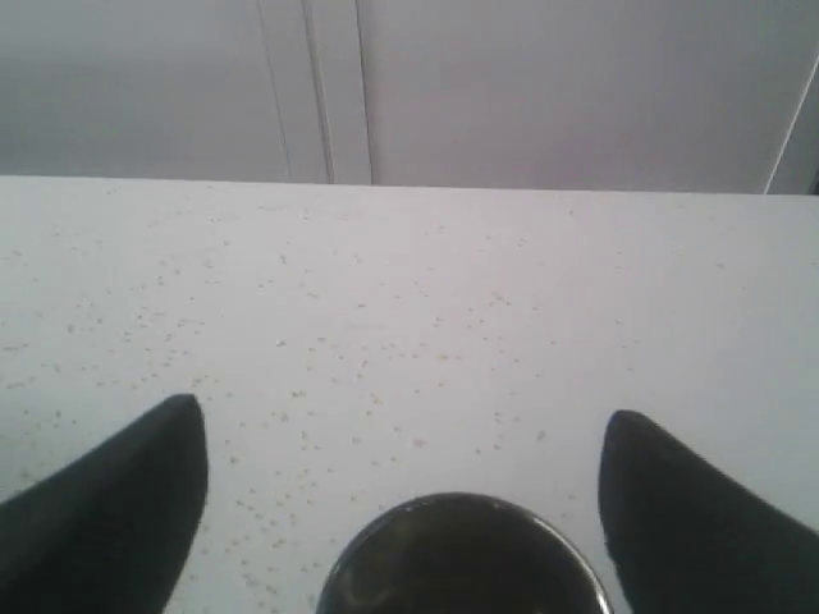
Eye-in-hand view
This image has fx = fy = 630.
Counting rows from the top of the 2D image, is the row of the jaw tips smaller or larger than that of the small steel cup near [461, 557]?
smaller
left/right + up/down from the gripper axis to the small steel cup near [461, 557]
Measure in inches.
0.6 inches to the right / 2.4 inches down
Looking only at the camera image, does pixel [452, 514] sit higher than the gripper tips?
no
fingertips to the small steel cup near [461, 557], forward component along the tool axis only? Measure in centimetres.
3.6 centimetres
